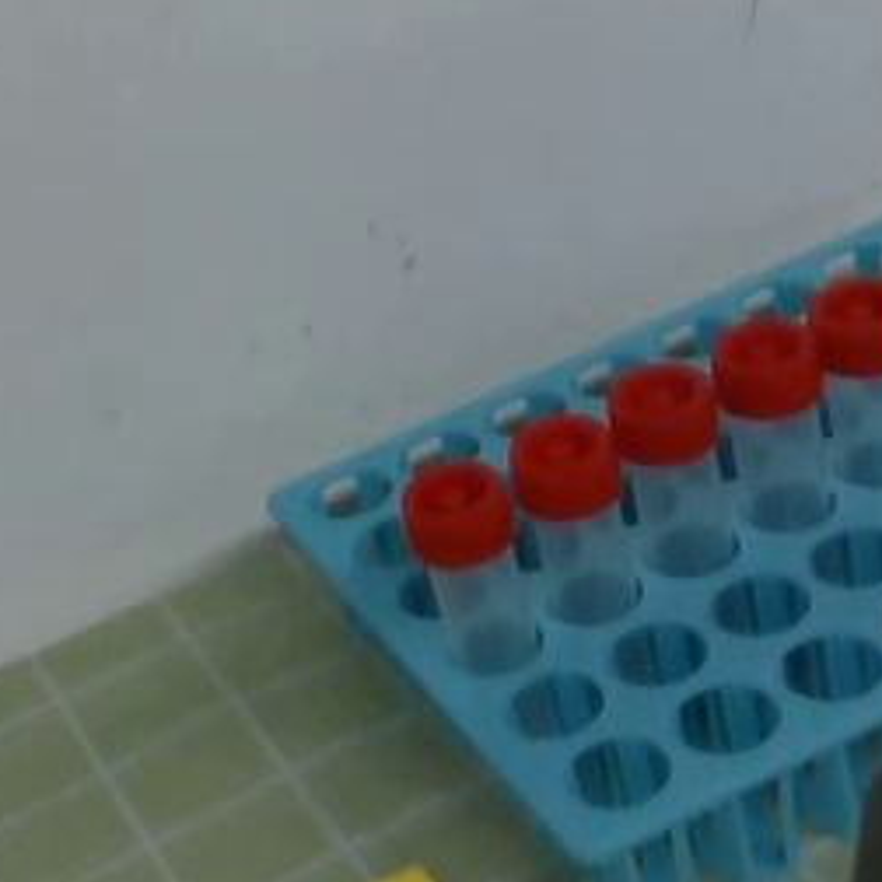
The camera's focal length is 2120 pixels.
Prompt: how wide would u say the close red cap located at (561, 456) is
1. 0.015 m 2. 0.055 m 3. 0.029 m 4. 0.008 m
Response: 3

